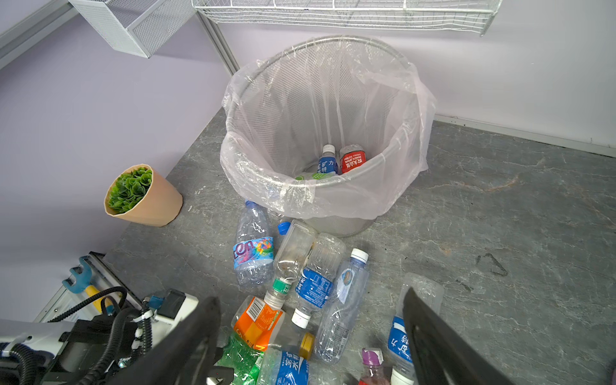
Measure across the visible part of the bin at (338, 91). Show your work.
Physical size ~ 26.9 cm
Edges: (226, 119), (427, 147)
Size in pixels = sqrt((427 - 226)**2 + (147 - 119)**2) = 203 px
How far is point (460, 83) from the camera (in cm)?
50.1
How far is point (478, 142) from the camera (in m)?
0.51
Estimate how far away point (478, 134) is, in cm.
52.2
